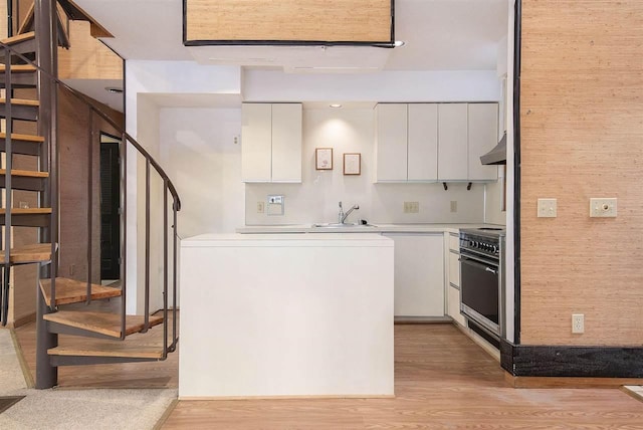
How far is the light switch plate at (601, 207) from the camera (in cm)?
275.0
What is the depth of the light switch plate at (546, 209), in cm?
275.6
